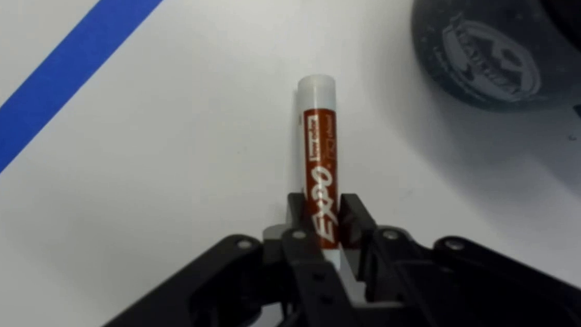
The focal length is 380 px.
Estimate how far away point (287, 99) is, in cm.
19.8
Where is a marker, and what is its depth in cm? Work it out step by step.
Pixel: (315, 95)
Edge pixels: (303, 172), (336, 171)
Size in pixels = √((336 − 303)² + (172 − 171)²) = 33 px
Real size ≈ 1.5 cm
Depth = focal length × real size / size in pixels = 380 × 1.5 / 33 = 17.3 cm
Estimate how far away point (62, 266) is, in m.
0.208
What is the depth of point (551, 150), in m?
0.195
